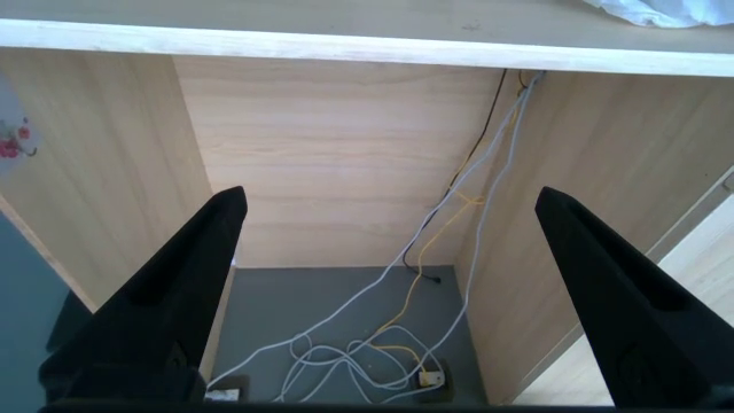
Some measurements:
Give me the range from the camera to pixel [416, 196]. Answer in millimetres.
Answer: 1075
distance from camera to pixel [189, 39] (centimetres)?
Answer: 27.4
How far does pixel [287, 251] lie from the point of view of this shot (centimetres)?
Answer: 121.4
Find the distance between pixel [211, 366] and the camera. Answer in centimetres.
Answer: 106.0
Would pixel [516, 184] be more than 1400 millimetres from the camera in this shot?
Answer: no
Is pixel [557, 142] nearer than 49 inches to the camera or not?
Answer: yes
